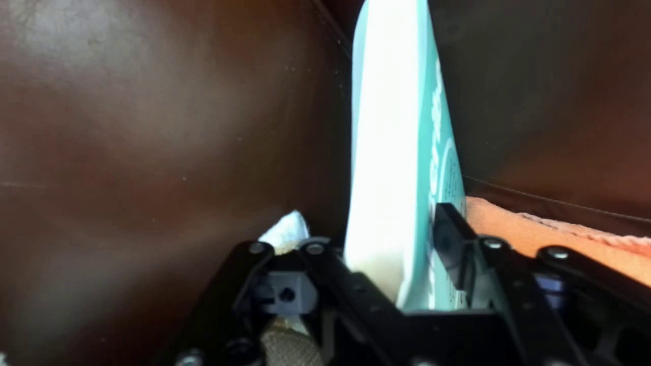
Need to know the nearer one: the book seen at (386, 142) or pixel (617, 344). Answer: The nearer one is pixel (617, 344).
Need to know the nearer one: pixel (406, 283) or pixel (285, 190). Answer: The nearer one is pixel (406, 283).
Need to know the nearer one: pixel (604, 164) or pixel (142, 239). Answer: The nearer one is pixel (142, 239).
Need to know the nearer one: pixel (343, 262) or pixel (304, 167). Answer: The nearer one is pixel (343, 262).
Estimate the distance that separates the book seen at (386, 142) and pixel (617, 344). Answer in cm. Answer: 8.7 cm or so.
